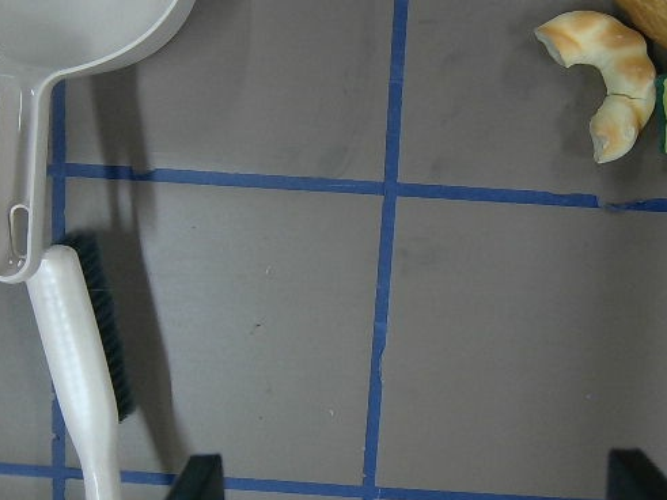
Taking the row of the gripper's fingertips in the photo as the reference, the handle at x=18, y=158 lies above it.
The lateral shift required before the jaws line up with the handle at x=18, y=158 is 22.9cm to the left.
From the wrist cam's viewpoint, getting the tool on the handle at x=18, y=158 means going up.
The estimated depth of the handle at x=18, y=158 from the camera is 38.9cm.
